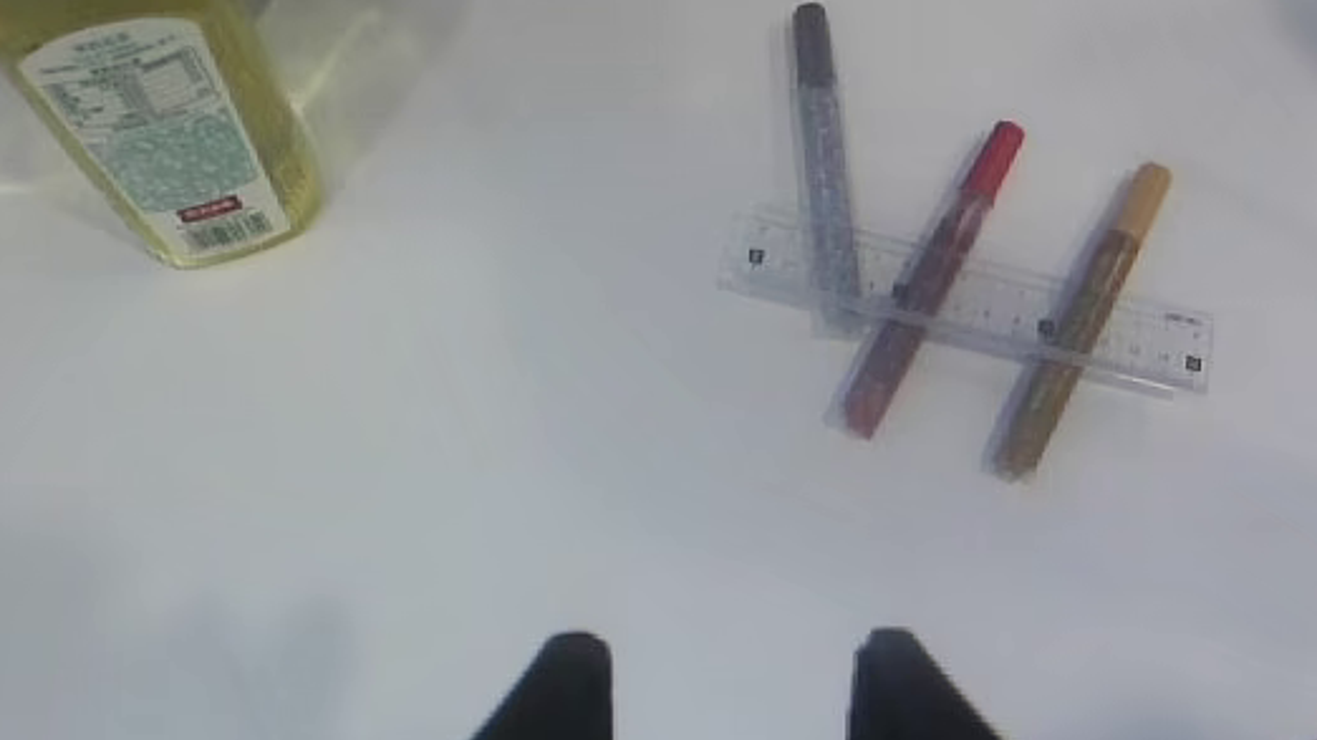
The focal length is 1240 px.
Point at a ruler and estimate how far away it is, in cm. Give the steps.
Location: (1154, 344)
Edge pixels: (959, 347), (979, 264)
Size in pixels = sqrt((979 - 959)^2 + (347 - 264)^2) = 85 px
Actual size ≈ 3.1 cm
Distance = focal length * actual size / size in pixels = 1240 * 3.1 / 85 = 45.2 cm
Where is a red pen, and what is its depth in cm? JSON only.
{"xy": [919, 294], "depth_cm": 42.5}
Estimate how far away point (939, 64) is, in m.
0.470
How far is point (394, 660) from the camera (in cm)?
38.3
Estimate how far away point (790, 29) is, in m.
0.471
